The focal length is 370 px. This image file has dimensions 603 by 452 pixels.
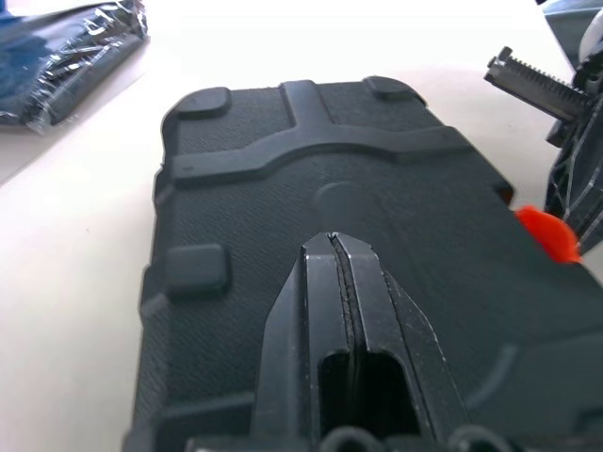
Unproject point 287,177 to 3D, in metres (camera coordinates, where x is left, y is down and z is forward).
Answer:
(0.005, -0.017, 0.130)

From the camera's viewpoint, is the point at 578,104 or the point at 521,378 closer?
the point at 521,378

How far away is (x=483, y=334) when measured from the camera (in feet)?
0.31

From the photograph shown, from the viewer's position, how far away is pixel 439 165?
5.55 inches

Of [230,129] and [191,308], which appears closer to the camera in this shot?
[191,308]

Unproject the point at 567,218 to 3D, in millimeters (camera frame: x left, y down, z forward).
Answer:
(-100, -3, 139)

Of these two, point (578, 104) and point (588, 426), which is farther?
point (578, 104)

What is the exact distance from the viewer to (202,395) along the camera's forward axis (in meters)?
0.08

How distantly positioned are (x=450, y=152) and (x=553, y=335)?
76mm

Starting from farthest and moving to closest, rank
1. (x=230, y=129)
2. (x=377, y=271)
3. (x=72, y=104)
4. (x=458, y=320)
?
(x=72, y=104)
(x=230, y=129)
(x=458, y=320)
(x=377, y=271)

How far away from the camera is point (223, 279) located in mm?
101

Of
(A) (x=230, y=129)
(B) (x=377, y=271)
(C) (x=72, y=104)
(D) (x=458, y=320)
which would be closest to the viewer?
(B) (x=377, y=271)

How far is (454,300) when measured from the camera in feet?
0.33

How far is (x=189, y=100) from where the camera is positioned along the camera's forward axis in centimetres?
16.4

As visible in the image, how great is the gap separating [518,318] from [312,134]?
0.302ft

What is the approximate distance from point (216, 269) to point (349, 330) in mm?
53

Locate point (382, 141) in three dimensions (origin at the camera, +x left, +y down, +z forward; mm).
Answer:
(-31, -32, 142)

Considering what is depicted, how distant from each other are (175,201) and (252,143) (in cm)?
3.7

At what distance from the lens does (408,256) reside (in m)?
0.11

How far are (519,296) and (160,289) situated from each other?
0.10 m

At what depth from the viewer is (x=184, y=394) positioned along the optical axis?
0.09 metres

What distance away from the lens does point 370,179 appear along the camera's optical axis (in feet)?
0.43

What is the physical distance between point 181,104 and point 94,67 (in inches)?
7.18
